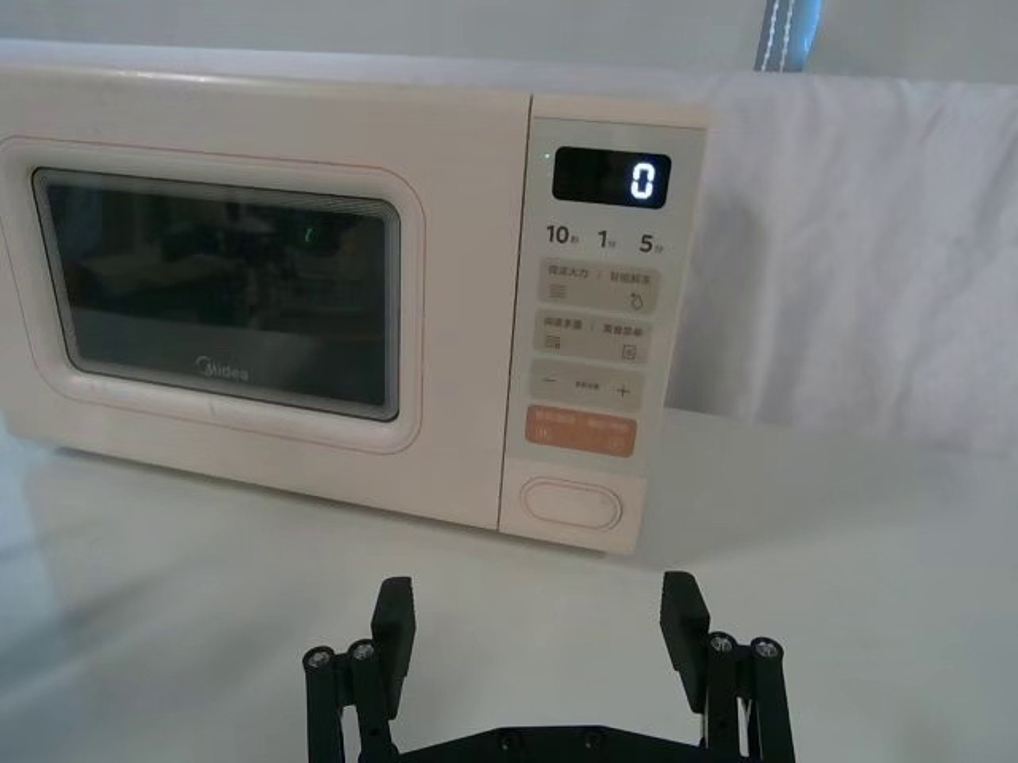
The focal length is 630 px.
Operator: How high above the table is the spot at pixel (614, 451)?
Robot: 0.080 m
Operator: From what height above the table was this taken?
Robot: 0.244 m
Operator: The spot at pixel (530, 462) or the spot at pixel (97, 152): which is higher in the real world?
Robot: The spot at pixel (97, 152)
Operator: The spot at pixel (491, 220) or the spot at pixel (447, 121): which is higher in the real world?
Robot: The spot at pixel (447, 121)
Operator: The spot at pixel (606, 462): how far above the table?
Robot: 0.072 m
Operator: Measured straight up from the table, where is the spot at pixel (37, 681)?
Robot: 0.000 m
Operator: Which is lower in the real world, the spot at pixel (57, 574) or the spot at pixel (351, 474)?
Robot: The spot at pixel (57, 574)
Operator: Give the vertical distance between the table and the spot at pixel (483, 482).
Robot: 0.045 m
